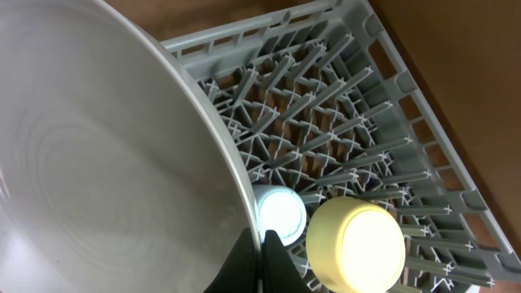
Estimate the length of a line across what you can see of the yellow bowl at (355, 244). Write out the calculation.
True span: about 11.3 cm
Edge pixels: (306, 244), (404, 244)
Span in the image = 404 - 306 = 98 px
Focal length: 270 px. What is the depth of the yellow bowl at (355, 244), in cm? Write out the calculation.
Distance from the camera = focal length * true span / span in the image = 270 * 11.3 / 98 = 31.1 cm
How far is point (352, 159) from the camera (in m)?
0.401
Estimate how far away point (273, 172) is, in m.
0.363
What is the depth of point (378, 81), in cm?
41.5
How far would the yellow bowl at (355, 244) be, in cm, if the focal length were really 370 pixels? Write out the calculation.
Distance from the camera = focal length * true span / span in the image = 370 * 11.3 / 98 = 42.7 cm
